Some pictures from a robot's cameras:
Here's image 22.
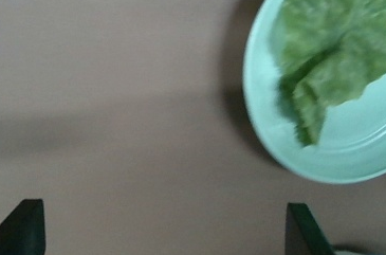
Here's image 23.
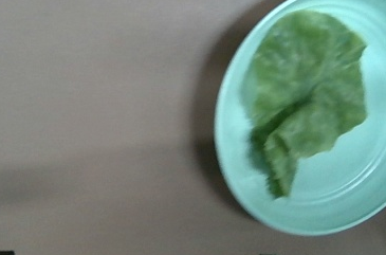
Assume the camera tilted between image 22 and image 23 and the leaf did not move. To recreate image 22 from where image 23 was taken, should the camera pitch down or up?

Down

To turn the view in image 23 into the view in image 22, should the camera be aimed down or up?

Down

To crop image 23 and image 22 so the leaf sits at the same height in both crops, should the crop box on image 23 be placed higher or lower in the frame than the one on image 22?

Lower

